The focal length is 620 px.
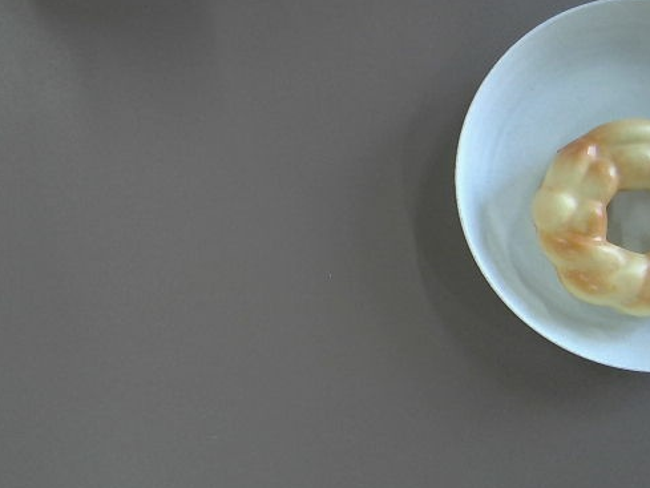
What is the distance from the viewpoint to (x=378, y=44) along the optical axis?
1.192ft

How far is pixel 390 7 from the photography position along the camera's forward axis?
1.197 ft

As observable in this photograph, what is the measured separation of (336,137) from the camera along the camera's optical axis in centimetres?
36.0

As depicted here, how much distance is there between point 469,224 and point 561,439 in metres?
0.127

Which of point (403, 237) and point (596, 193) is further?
point (403, 237)

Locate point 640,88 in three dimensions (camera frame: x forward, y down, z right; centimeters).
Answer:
(35.2, -8.6, 17.4)

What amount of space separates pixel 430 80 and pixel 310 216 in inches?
4.11

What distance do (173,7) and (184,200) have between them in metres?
0.118

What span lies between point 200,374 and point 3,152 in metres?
0.180

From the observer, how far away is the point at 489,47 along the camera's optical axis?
1.185 feet

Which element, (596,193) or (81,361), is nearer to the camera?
(596,193)

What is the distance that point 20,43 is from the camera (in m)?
0.370

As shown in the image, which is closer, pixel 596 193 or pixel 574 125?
pixel 596 193

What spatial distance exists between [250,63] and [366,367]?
18.9 cm

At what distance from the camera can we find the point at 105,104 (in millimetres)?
365

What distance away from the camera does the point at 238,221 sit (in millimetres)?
357

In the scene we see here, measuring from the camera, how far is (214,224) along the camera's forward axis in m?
0.357

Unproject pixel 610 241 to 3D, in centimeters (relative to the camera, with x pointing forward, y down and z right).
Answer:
(34.5, -0.1, 15.5)

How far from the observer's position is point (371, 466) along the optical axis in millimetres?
343

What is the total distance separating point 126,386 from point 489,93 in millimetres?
259

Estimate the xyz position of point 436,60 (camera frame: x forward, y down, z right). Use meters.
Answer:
(0.362, -0.106, 0.064)
